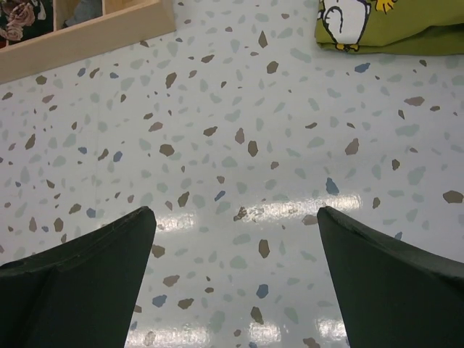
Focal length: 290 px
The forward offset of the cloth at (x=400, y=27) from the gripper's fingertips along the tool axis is 233 millimeters.
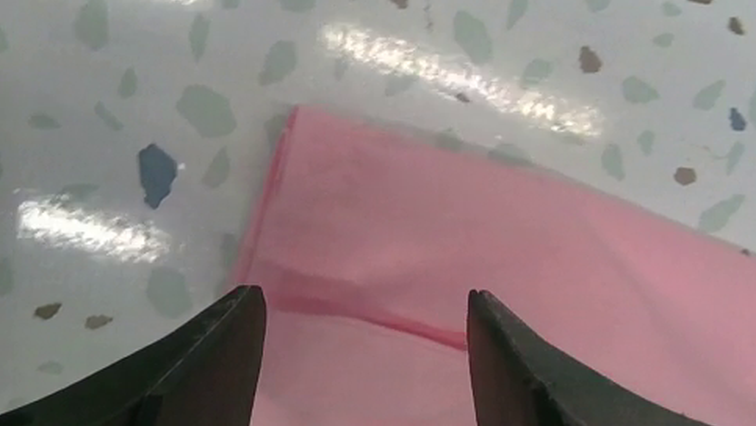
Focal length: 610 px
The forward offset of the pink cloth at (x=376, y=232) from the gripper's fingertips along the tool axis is 61 millimeters.
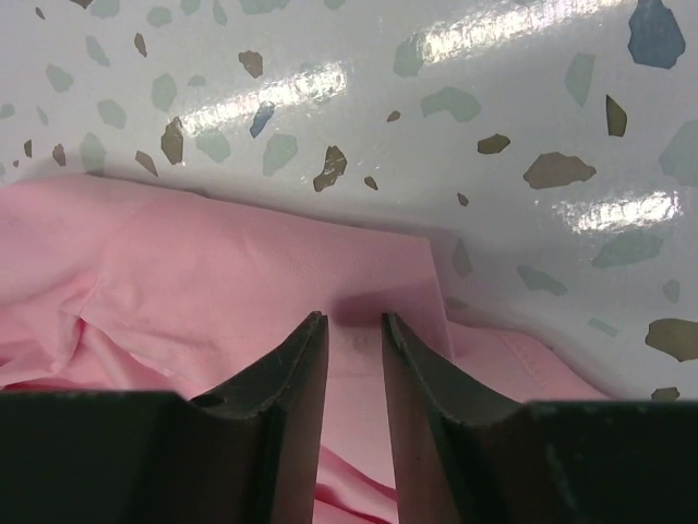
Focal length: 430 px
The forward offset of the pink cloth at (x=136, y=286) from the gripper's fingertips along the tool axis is 27 millimeters.
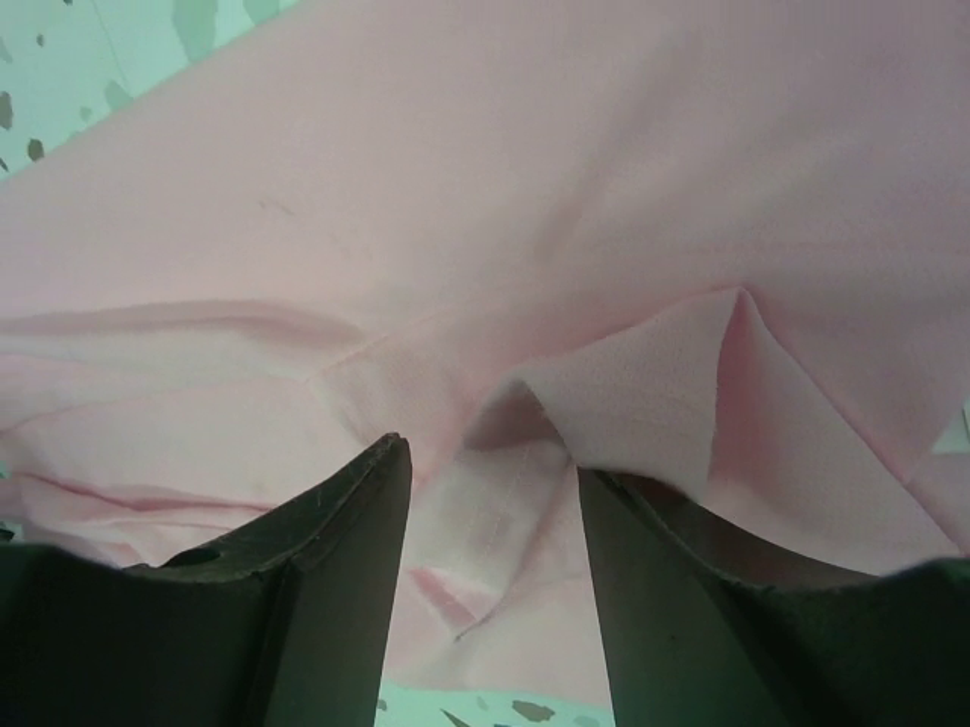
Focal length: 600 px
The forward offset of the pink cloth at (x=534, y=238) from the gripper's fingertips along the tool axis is 45 millimeters.
